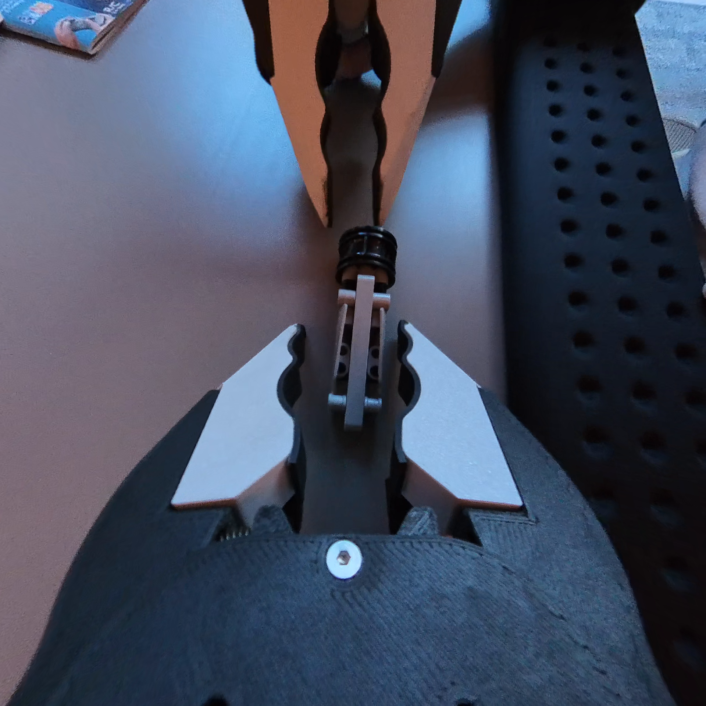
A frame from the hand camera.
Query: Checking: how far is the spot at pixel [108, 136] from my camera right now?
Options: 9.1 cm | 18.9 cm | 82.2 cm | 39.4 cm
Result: 18.9 cm
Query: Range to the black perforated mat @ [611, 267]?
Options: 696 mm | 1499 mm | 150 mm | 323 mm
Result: 150 mm
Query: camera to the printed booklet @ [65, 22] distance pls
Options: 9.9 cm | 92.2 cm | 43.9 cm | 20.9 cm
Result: 20.9 cm
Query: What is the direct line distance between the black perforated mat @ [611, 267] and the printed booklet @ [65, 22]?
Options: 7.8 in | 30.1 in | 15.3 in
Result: 15.3 in
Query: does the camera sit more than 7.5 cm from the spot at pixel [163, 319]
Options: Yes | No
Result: Yes
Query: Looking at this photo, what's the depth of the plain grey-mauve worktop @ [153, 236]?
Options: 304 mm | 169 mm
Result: 169 mm
